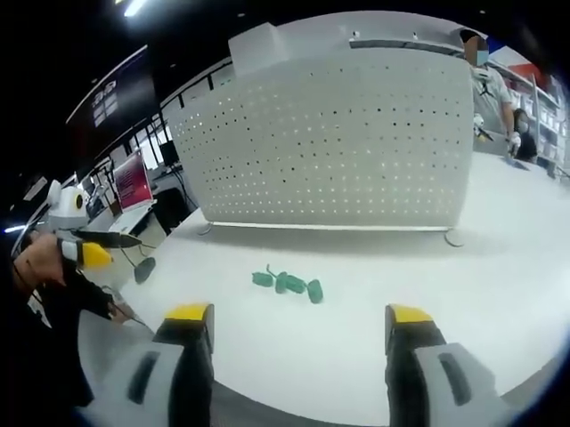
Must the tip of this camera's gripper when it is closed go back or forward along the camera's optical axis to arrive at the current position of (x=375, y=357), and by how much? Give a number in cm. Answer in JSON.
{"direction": "forward", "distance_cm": 5.7}

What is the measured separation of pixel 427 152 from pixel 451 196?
113 millimetres

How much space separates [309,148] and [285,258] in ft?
0.750

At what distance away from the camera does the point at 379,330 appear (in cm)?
21.7

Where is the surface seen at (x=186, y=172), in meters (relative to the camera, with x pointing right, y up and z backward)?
(-0.328, 0.139, -0.483)

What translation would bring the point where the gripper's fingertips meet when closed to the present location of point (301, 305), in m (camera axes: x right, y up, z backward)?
(-0.003, -0.088, -0.159)

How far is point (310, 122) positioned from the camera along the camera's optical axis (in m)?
0.310

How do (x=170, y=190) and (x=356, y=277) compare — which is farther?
(x=170, y=190)

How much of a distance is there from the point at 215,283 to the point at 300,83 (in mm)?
431

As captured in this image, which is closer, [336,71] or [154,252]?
[336,71]

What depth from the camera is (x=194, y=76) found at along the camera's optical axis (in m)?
2.872

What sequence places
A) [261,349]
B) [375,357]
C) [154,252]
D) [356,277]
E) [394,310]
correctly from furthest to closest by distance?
[154,252] → [356,277] → [261,349] → [375,357] → [394,310]

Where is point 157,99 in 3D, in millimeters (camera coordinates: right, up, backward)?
(-498, 428, -429)

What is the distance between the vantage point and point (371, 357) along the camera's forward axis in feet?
0.613

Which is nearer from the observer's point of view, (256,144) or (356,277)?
(356,277)

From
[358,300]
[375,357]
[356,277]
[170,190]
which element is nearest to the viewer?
[375,357]

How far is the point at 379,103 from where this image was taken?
0.821 ft

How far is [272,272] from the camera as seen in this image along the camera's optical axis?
0.364 m

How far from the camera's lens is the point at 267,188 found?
0.428 metres

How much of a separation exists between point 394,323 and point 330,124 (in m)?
0.316

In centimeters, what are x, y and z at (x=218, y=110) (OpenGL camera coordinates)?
(-17.2, 23.9, -34.1)

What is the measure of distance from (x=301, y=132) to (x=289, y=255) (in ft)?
0.826

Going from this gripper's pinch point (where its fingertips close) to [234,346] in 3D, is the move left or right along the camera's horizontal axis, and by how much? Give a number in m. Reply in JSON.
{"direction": "left", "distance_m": 0.109}

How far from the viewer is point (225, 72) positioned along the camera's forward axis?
2782 mm

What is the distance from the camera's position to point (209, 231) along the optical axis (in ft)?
1.808

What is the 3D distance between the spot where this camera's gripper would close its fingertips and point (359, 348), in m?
0.163

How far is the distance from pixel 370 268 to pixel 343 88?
321mm
